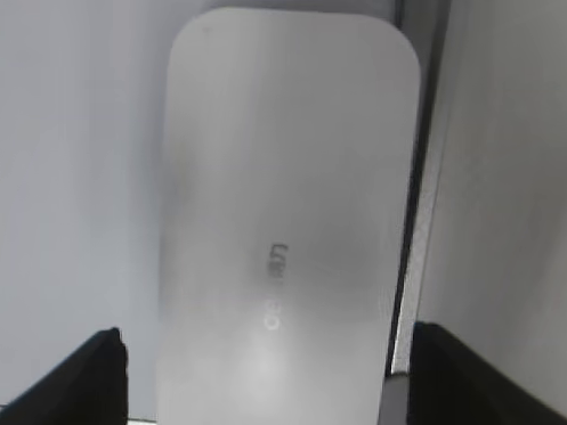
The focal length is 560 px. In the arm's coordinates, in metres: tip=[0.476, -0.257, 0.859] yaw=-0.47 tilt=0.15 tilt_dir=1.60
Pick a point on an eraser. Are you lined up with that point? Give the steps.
Eraser: at (285, 246)
Going straight down, the gripper lands at: (271, 307)
Error right in the picture ≈ 0.004 m
Error up in the picture ≈ 0.017 m
Picture right, in the arm's axes = (cos(yaw), sin(yaw)) = (cos(-0.47), sin(-0.47)) = (0.892, -0.453)
Picture up, in the arm's axes = (-sin(yaw), cos(yaw)) = (0.453, 0.892)
Move = error right * picture right + error up * picture up = 0.004 * (0.892, -0.453) + 0.017 * (0.453, 0.892) = (0.011, 0.013) m
Goal = tip + move = (0.476, -0.257) + (0.011, 0.013) = (0.487, -0.244) m
Distance to move = sqrt(0.011^2 + 0.013^2) = 0.017 m
Lined up (within 0.02 m)? 0.017 < 0.02, so yes
